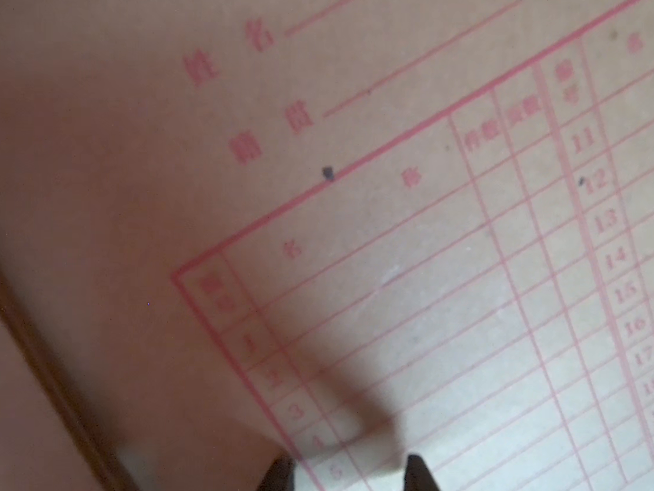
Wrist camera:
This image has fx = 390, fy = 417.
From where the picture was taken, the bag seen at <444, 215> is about 8.4 cm away.
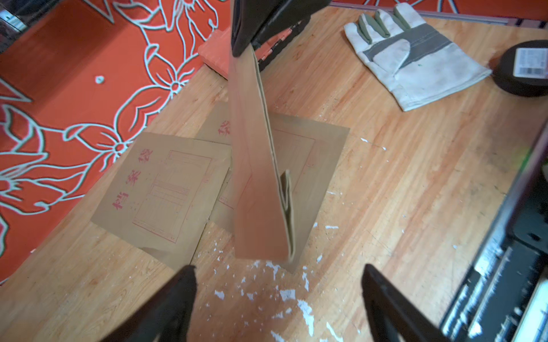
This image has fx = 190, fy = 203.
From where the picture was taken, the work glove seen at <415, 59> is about 34.9 cm away.
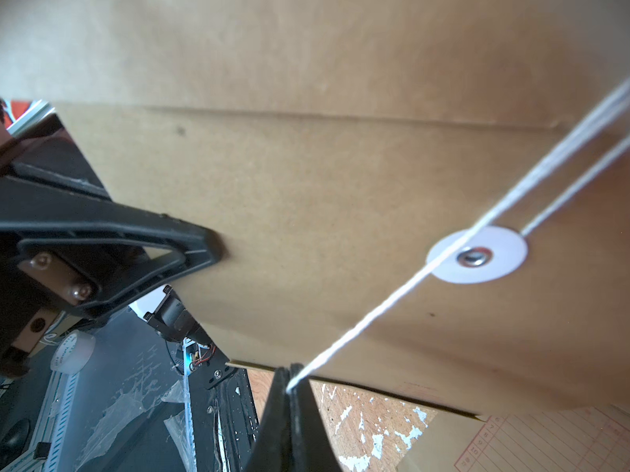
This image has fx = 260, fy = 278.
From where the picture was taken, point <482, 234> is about 7.5 cm away.
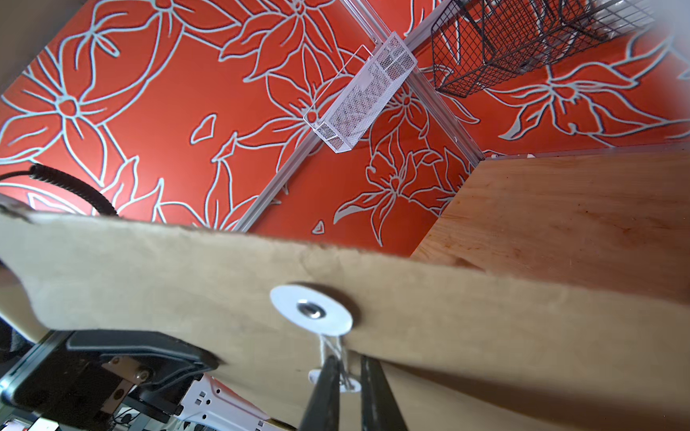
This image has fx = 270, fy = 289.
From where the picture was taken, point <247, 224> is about 68.4 cm away.
